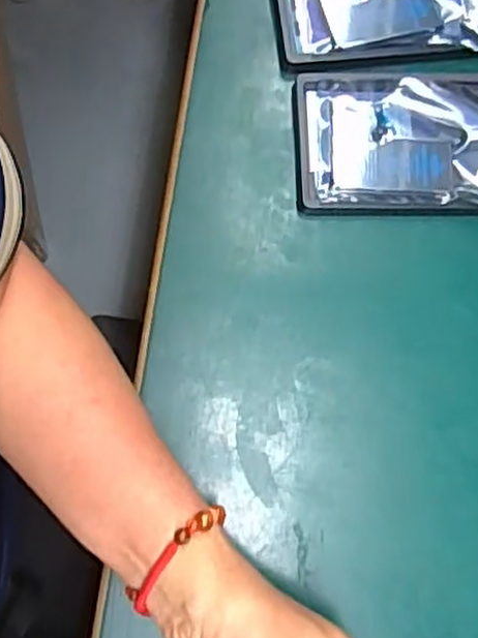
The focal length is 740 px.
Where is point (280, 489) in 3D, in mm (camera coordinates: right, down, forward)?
(24, 96, 433)

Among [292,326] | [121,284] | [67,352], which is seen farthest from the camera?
[121,284]

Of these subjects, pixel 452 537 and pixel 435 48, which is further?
pixel 435 48

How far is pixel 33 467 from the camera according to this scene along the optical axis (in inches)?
15.40

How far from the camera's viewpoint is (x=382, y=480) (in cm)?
43.5

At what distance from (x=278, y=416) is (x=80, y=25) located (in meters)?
1.015

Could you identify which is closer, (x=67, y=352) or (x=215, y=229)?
(x=67, y=352)

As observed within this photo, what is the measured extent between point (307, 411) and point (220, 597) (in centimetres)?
12.2

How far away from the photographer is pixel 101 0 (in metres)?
1.229

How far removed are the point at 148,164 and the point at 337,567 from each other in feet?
2.802

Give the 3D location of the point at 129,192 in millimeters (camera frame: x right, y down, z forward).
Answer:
(-171, -198, 1139)

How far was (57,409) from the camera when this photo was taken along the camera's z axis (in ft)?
1.268

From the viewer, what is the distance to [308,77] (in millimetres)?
469

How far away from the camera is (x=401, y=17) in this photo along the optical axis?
0.483 metres

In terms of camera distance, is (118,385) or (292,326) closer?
(118,385)

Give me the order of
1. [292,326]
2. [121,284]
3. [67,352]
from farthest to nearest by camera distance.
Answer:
[121,284]
[292,326]
[67,352]

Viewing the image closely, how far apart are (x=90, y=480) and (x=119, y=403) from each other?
41 mm

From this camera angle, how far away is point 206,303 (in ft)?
1.480

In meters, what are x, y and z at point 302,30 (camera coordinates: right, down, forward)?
(0.043, -0.195, 0.482)

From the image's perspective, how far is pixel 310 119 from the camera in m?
0.471

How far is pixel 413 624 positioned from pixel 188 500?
0.146 metres

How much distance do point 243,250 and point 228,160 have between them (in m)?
0.060

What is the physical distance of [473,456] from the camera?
44.1cm
